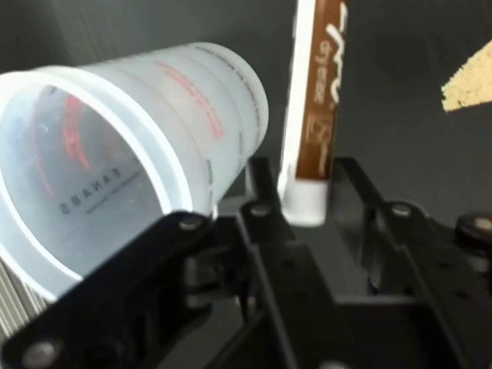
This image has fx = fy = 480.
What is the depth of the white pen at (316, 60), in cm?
15.1
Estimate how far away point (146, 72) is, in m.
0.165
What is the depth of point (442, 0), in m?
0.190
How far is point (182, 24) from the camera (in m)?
0.245
